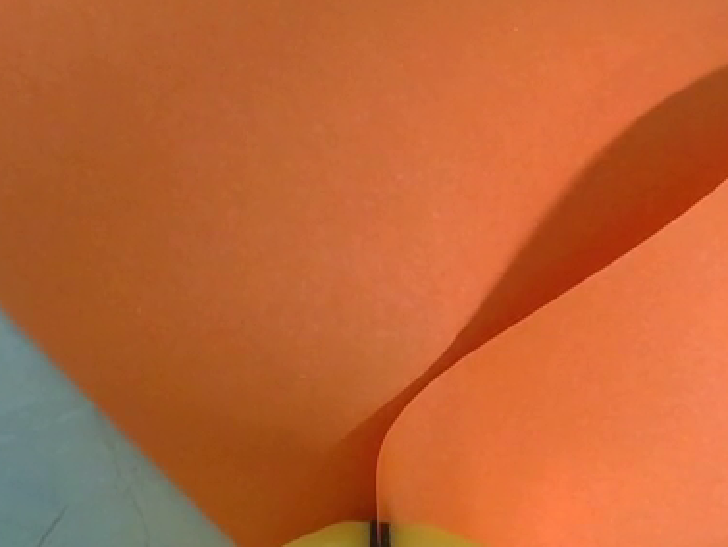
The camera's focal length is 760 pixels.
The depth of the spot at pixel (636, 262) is 9.6 centimetres.
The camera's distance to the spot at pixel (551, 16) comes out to 8.7 centimetres.
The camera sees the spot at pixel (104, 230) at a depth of 7.7 centimetres.
